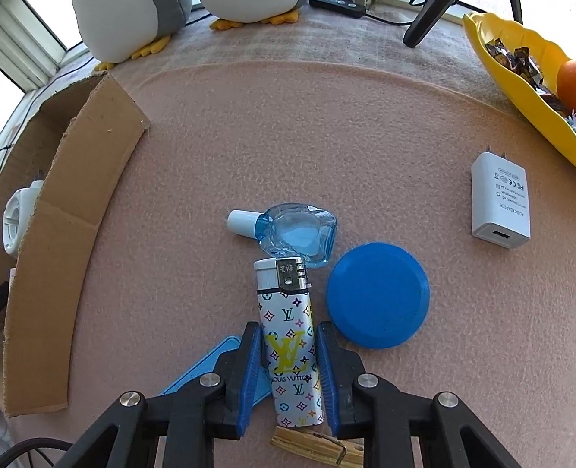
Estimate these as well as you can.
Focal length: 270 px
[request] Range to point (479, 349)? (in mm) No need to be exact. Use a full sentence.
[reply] The estimated depth of point (479, 349) from the camera is 105 mm.
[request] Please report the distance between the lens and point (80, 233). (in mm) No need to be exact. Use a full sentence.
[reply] From the lens, point (80, 233) is about 142 mm away.
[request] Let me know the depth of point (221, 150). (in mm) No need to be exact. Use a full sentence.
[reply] Point (221, 150) appears at a camera distance of 167 mm.
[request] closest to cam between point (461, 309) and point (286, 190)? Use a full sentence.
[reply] Between point (461, 309) and point (286, 190), the one that comes first in depth is point (461, 309).
